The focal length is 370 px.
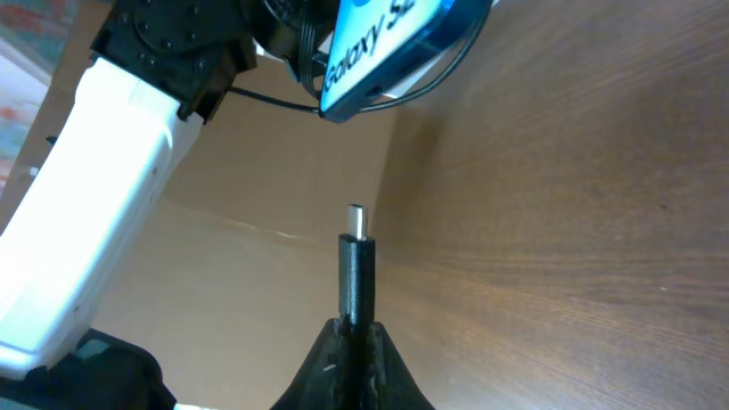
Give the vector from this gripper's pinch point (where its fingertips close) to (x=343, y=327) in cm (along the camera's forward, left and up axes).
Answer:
(-0.8, 0.4, 0.6)

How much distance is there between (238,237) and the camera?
0.83 metres

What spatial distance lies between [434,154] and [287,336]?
1.722ft

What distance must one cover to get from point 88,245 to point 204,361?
2.269ft

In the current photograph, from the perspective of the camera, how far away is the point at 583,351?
28.0 cm

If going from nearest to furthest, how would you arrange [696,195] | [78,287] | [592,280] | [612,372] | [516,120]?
1. [78,287]
2. [696,195]
3. [612,372]
4. [592,280]
5. [516,120]

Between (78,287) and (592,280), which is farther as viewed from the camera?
(592,280)

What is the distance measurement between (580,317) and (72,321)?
1.161 ft

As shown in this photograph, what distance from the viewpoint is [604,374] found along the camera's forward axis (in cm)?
26.0

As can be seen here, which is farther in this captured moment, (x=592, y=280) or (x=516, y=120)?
(x=516, y=120)

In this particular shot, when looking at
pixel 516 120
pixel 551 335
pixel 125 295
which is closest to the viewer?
pixel 551 335

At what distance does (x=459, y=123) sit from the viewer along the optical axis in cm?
59.1

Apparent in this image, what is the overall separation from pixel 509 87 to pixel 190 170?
669 mm

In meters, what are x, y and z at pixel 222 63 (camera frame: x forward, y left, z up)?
(0.222, 0.084, 0.085)

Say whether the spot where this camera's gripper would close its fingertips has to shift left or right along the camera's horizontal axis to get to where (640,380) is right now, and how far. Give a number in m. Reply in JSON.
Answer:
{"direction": "right", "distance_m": 0.180}

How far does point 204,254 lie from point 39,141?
1.319ft

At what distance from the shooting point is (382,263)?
0.77m

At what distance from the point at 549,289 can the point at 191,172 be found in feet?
2.45

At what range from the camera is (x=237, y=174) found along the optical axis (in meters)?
0.84

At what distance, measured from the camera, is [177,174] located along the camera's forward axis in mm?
812

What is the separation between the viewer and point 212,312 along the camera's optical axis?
0.81 m

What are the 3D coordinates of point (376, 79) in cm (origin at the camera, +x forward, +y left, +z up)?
(8.8, -0.4, 3.0)

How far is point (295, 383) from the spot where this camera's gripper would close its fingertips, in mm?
33

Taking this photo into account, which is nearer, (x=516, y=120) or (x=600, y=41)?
(x=600, y=41)

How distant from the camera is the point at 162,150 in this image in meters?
0.22

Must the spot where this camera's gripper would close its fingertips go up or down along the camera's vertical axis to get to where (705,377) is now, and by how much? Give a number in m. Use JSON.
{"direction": "down", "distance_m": 0.062}

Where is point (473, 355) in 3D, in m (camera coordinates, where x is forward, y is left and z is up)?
(0.404, -0.123, -0.167)
